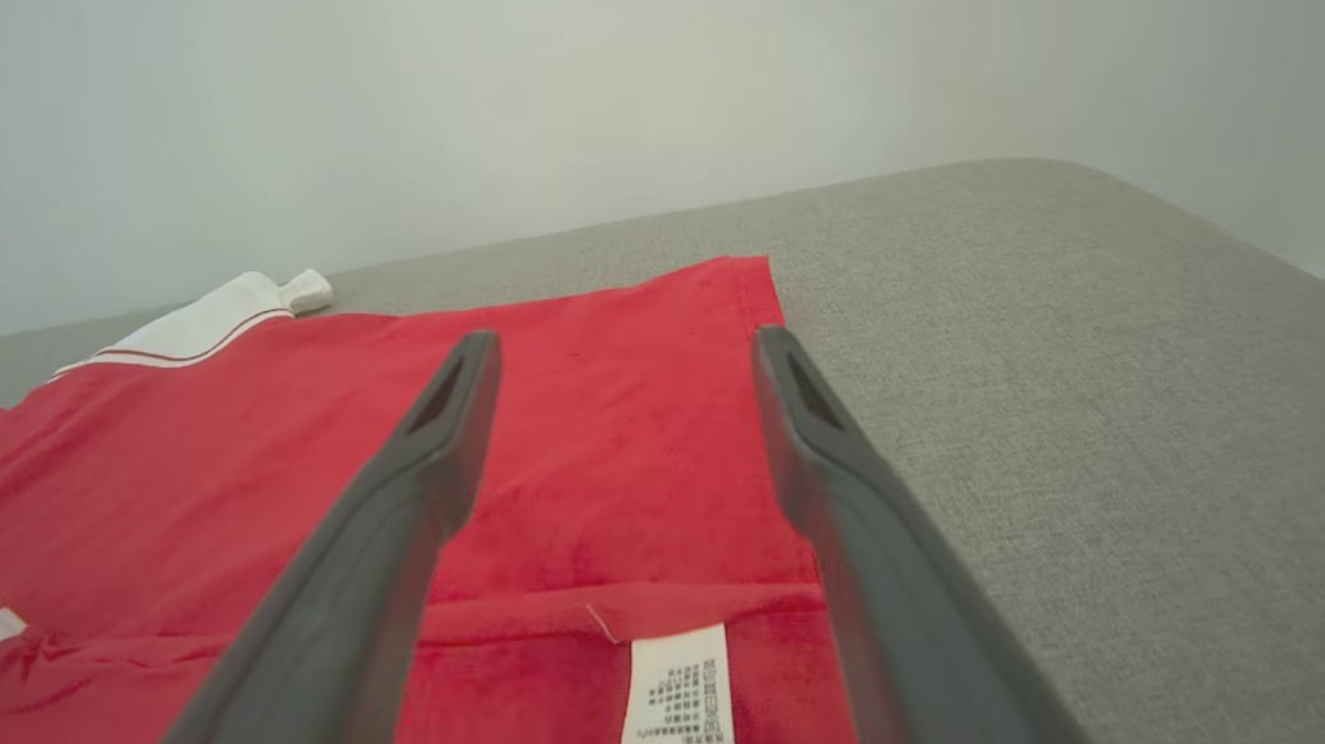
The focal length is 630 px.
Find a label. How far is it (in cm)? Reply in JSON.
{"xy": [677, 688], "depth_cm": 15.5}
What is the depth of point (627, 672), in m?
0.165
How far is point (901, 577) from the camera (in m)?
0.065
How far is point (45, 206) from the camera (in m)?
0.611
